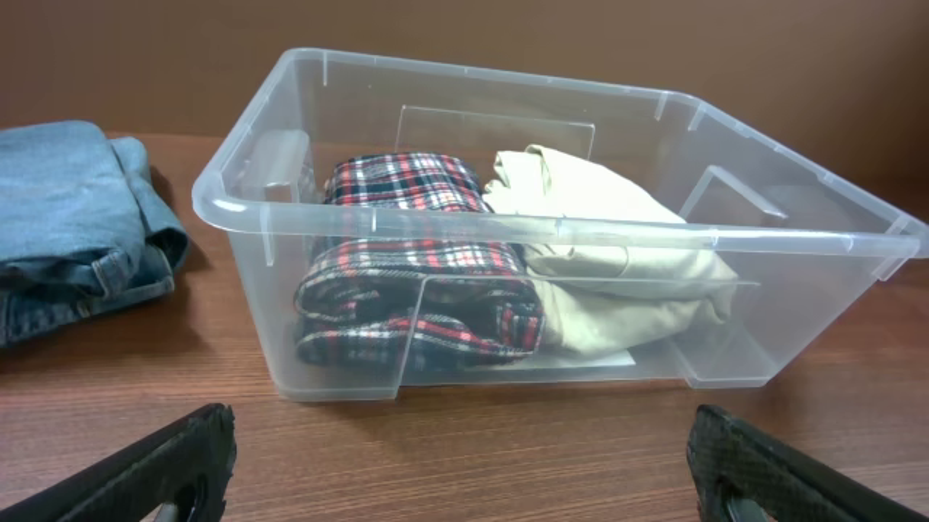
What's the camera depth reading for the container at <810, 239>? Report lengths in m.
0.233

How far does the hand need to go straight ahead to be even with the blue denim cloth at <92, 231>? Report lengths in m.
0.178

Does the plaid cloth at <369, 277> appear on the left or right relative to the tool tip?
left

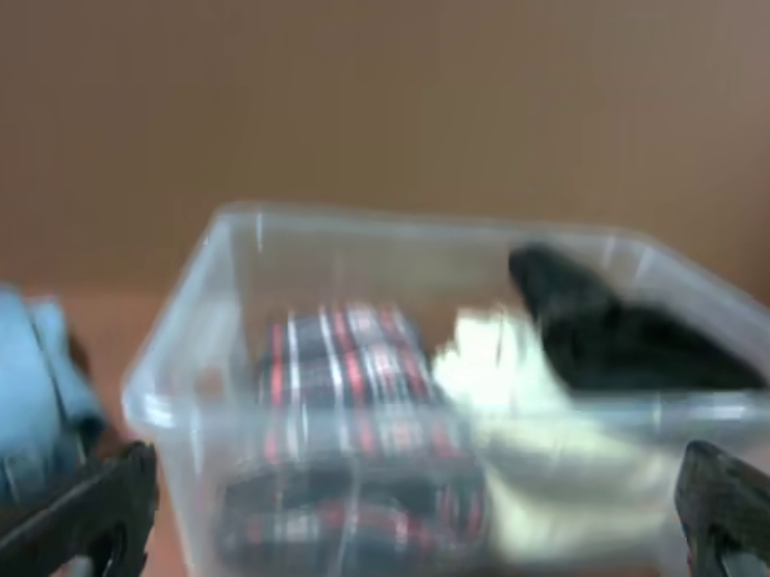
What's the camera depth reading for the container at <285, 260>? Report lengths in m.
0.461

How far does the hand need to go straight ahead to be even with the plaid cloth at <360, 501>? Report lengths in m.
0.107

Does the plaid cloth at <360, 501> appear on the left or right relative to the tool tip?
left

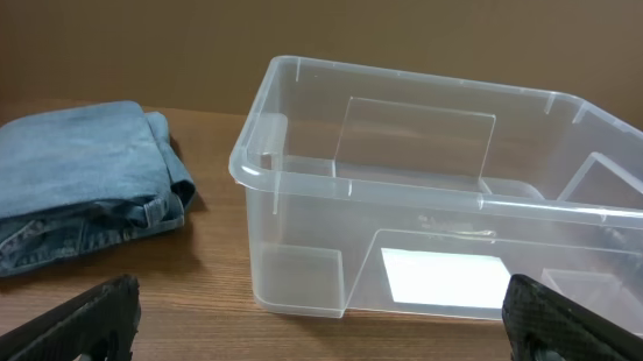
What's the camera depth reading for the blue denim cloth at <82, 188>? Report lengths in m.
0.293

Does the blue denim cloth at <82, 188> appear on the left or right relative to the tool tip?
left

